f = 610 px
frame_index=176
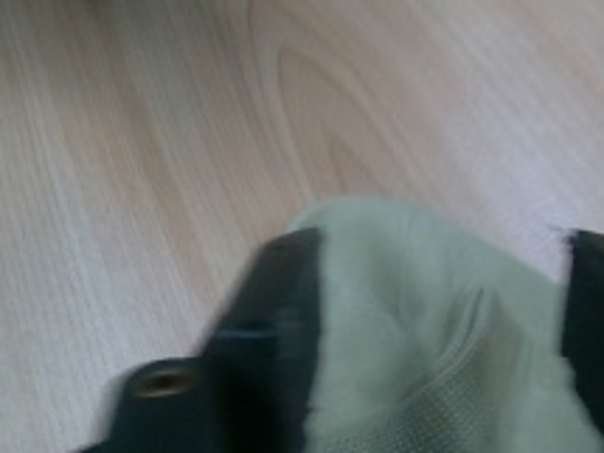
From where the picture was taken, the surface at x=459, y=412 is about 13.2 cm away.
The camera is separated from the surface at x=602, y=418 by 8.0 cm.
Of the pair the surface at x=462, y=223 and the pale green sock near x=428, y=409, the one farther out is the surface at x=462, y=223.
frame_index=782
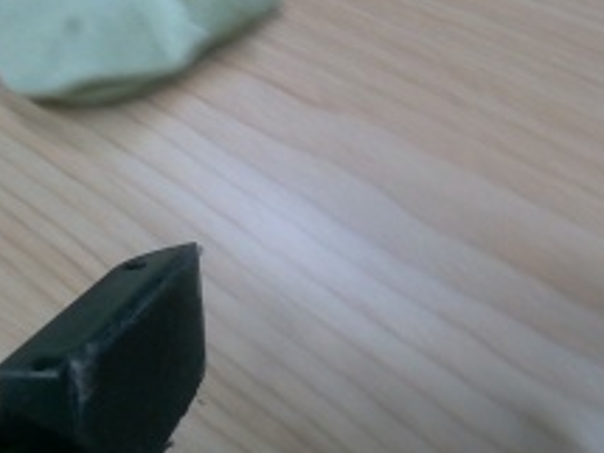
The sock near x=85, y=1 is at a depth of 19.4 cm.
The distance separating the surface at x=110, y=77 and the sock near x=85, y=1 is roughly 3.8 cm.
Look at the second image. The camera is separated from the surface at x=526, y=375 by 12.4 cm.
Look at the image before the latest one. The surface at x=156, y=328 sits 15.7 cm from the camera.
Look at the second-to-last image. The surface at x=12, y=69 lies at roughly 20.2 cm from the camera.
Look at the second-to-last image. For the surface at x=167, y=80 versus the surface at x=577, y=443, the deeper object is the surface at x=167, y=80.
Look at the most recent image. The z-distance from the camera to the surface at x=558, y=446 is 11.6 cm.
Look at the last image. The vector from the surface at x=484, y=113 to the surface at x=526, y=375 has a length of 7.4 cm.
